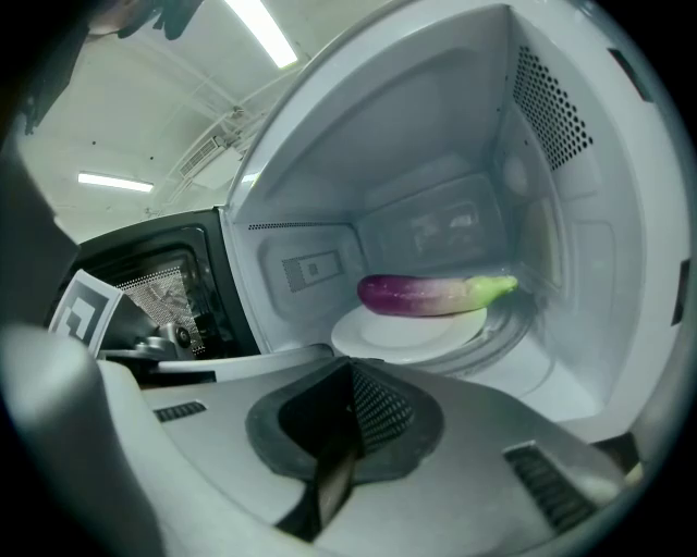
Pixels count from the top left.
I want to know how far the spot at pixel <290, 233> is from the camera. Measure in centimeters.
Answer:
approximately 23.9 cm
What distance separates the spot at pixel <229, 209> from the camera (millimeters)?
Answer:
approximately 168 mm
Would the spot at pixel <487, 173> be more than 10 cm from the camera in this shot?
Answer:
yes
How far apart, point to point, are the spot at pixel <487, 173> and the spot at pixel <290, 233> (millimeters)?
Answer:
approximately 309 mm
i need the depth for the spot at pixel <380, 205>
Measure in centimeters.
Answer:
approximately 29.7 cm
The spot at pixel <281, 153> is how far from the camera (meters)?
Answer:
approximately 0.093 m
